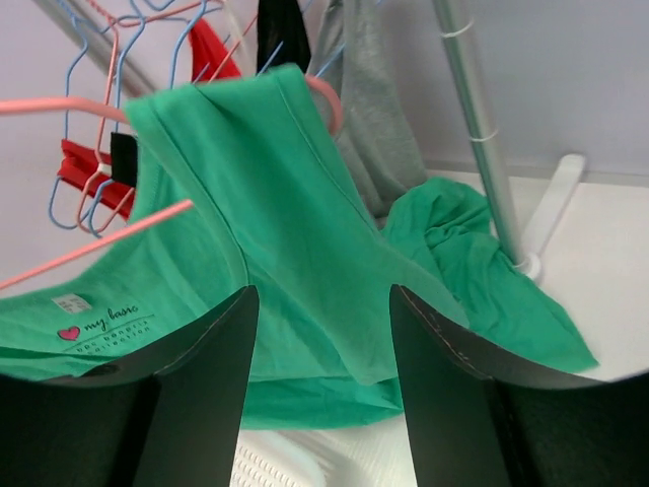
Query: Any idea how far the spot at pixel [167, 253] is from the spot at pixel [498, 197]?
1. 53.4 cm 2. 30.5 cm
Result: 2
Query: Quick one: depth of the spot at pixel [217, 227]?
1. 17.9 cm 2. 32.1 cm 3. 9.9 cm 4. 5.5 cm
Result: 1
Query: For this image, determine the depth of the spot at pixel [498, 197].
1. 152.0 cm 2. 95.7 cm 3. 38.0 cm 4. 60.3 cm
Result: 3
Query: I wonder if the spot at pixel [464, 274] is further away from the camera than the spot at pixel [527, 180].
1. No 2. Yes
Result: 1
